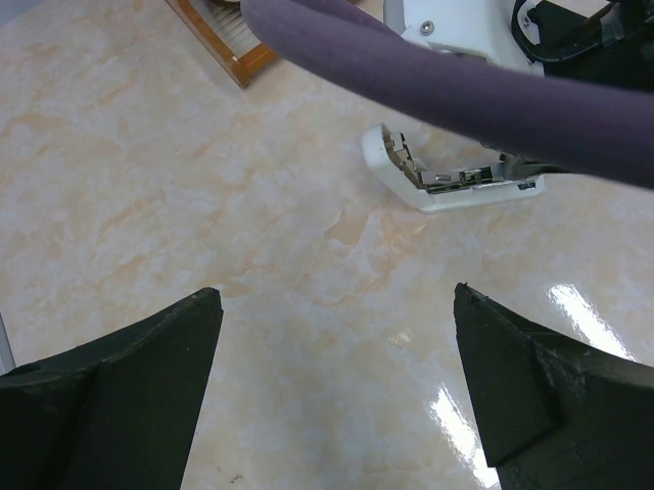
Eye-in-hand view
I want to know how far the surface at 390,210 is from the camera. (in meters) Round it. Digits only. 0.35
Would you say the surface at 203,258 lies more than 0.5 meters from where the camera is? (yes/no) no
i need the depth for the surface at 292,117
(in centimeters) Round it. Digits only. 39
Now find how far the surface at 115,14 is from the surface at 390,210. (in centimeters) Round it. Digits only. 41
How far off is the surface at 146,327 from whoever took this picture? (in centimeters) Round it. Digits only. 10
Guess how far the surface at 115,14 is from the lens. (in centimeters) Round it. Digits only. 46
